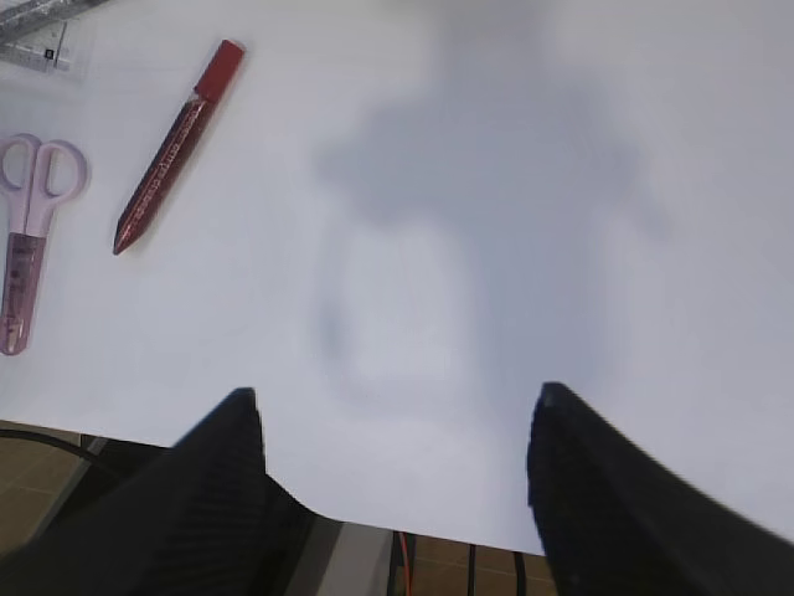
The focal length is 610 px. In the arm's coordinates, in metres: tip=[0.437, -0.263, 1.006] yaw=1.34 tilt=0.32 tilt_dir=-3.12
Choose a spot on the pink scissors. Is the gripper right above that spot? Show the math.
Pink scissors: at (31, 237)
Spot straight below the gripper: (419, 277)
Gap right in the image ~ -0.215 m
Gap up in the image ~ 0.021 m
Image right, in the arm's axes = (cos(yaw), sin(yaw)) = (cos(1.34), sin(1.34)) = (0.229, 0.973)
Image up, in the arm's axes = (-sin(yaw), cos(yaw)) = (-0.973, 0.229)
Move = gap right * image right + gap up * image up = -0.215 * (0.229, 0.973) + 0.021 * (-0.973, 0.229) = (-0.070, -0.204) m
Target = tip + move = (0.437, -0.263) + (-0.070, -0.204) = (0.367, -0.467) m
Length of the move = sqrt((-0.070)**2 + (-0.204)**2) = 0.216 m
Lined up (within 0.02 m)? 0.216 >= 0.02, so no
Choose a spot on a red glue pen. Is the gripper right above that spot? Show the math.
Red glue pen: at (174, 149)
Spot straight below the gripper: (419, 277)
Gap right in the image ~ -0.130 m
Gap up in the image ~ 0.069 m
Image right, in the arm's axes = (cos(yaw), sin(yaw)) = (cos(1.34), sin(1.34)) = (0.229, 0.973)
Image up, in the arm's axes = (-sin(yaw), cos(yaw)) = (-0.973, 0.229)
Move = gap right * image right + gap up * image up = -0.130 * (0.229, 0.973) + 0.069 * (-0.973, 0.229) = (-0.097, -0.111) m
Target = tip + move = (0.437, -0.263) + (-0.097, -0.111) = (0.340, -0.374) m
Length of the move = sqrt((-0.097)**2 + (-0.111)**2) = 0.147 m
Lined up (within 0.02 m)? 0.147 >= 0.02, so no
